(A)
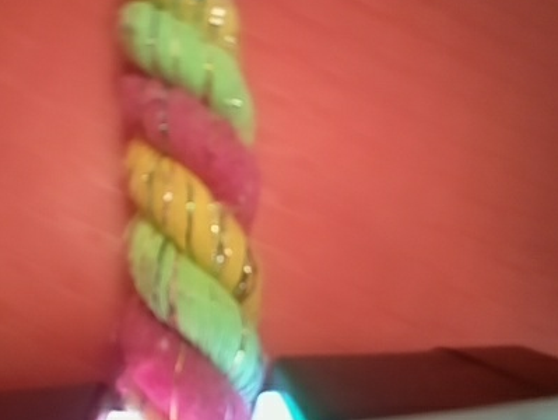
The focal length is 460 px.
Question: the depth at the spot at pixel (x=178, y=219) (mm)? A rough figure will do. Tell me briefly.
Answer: It's roughly 61 mm from the lens.

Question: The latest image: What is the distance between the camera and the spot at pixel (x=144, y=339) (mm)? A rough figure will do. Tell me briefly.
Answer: 61 mm, roughly.

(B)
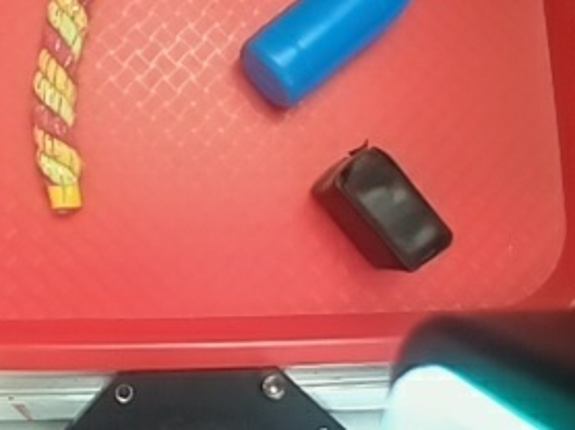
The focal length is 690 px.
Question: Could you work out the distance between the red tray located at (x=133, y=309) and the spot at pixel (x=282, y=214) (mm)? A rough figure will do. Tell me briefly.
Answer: Best guess: 75 mm.

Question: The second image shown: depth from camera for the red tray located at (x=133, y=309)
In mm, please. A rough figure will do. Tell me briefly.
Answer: The red tray located at (x=133, y=309) sits about 283 mm away.

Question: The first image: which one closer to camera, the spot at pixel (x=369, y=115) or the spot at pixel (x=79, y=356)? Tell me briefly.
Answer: The spot at pixel (x=79, y=356), I think.

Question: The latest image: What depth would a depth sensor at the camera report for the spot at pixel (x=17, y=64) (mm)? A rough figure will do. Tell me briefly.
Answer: It's roughly 273 mm from the lens.

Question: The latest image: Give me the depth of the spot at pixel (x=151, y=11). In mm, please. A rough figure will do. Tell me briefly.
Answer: Approximately 287 mm.

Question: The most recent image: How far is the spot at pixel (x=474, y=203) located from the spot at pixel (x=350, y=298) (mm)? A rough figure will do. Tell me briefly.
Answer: approx 70 mm

